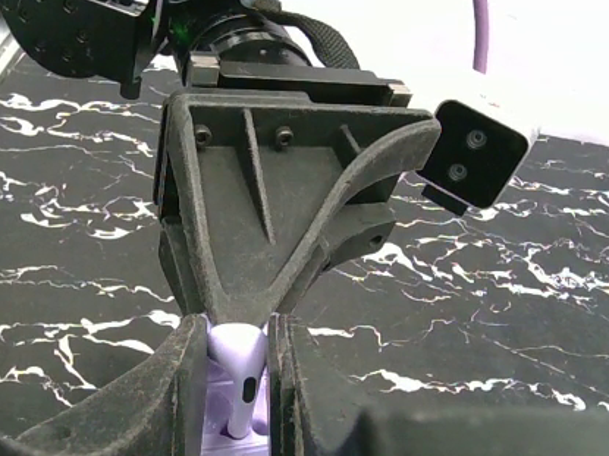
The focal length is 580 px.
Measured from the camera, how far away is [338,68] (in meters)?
0.245

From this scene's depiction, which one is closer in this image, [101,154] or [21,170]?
[21,170]

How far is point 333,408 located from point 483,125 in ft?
0.628

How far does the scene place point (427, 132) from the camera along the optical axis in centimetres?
21.7

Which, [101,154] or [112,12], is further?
[101,154]

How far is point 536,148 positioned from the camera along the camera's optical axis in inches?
27.06

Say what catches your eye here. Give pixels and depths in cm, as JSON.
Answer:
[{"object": "purple earbud", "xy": [242, 374], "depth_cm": 14.4}]

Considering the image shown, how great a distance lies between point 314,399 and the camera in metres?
0.085

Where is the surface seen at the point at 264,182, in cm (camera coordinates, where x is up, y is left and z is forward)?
(1.5, 1.3, 18.8)

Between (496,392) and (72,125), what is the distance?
41.4 cm

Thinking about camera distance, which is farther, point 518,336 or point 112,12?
point 518,336

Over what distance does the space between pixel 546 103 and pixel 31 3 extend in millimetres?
633

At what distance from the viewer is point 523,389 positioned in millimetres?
402

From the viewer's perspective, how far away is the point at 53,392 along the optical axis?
31.5cm

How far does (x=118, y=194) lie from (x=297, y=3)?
307 millimetres

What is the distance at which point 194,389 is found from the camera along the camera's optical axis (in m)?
0.103

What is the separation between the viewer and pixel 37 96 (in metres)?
0.534

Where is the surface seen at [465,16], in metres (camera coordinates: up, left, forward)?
(0.230, -0.175, 0.651)
